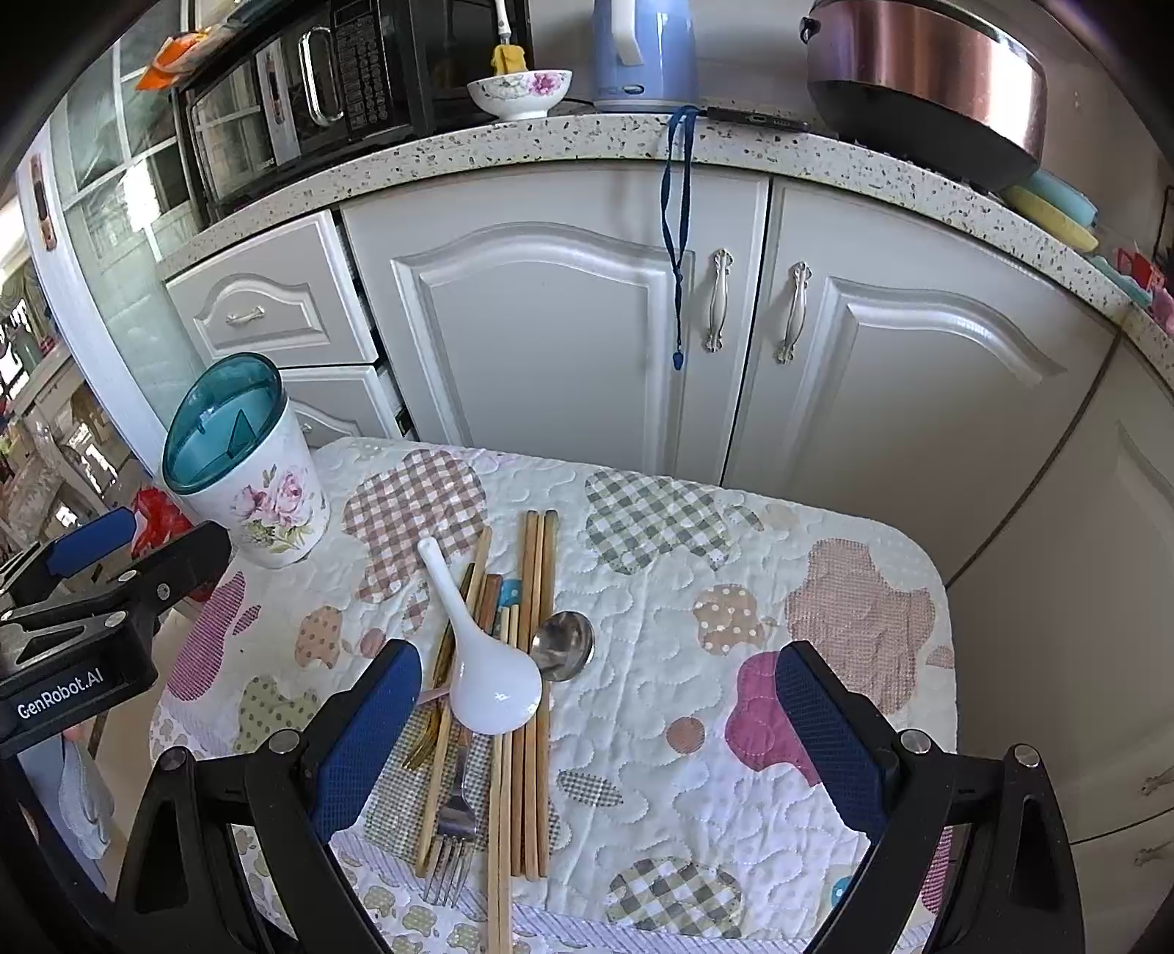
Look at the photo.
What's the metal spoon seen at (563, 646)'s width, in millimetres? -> 38 millimetres.
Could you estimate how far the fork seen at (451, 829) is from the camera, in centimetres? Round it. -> 20 centimetres.
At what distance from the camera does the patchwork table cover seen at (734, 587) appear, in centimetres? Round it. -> 28 centimetres.
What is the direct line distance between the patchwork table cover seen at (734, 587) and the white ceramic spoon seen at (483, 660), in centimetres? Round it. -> 16 centimetres.
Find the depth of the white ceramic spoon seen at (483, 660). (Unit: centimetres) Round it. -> 24 centimetres.
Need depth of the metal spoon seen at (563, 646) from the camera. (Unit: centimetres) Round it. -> 24 centimetres.
